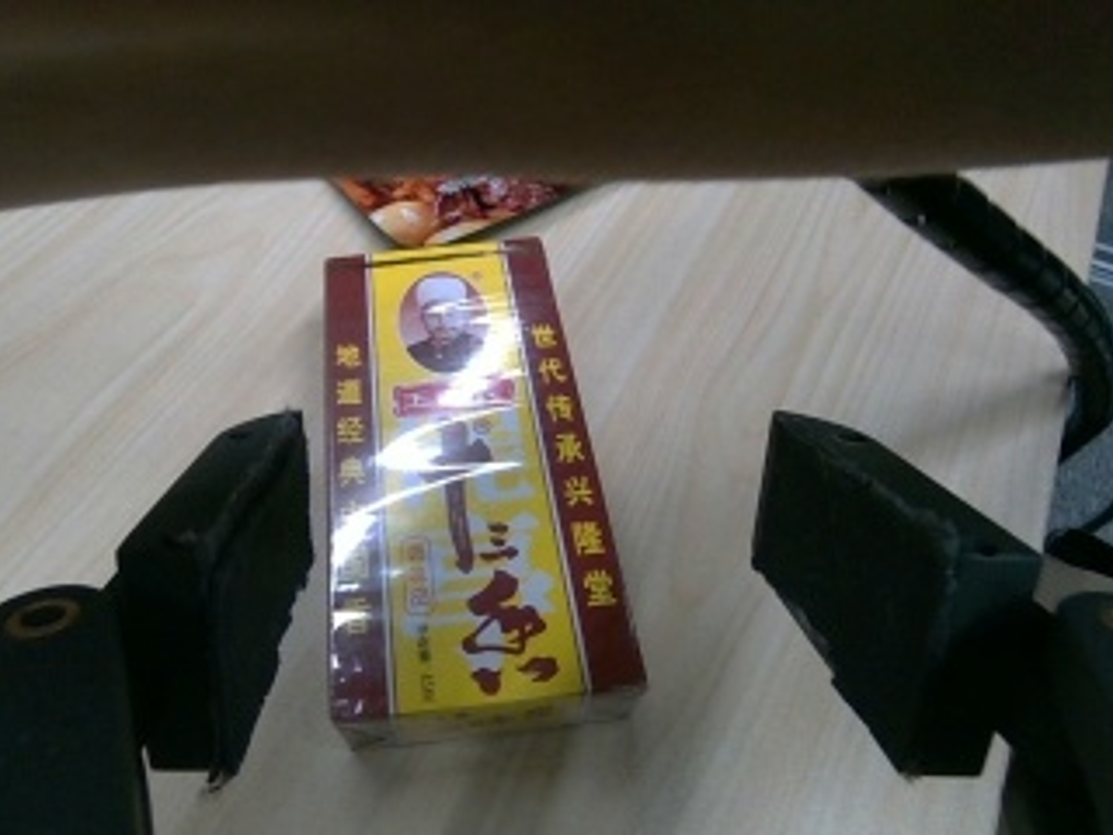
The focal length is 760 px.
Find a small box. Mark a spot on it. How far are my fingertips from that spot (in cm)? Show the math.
Where the fingertips would meet: at (534, 468), depth ≈ 11.4 cm
Small box: at (474, 499), depth ≈ 15.8 cm
Forward = object depth - fingertip depth = 15.8 - 11.4 = 4.4 cm
Right of the fingertips ≈ -0.9 cm
Down from the fingertips ≈ 0.9 cm
Straight-line distance = √(forward² + right² + down²) = √(4.4² + (-0.9)² + 0.9²) = 4.6 cm
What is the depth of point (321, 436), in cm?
19.7
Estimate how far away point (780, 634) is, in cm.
16.5
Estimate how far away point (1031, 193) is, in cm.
24.5
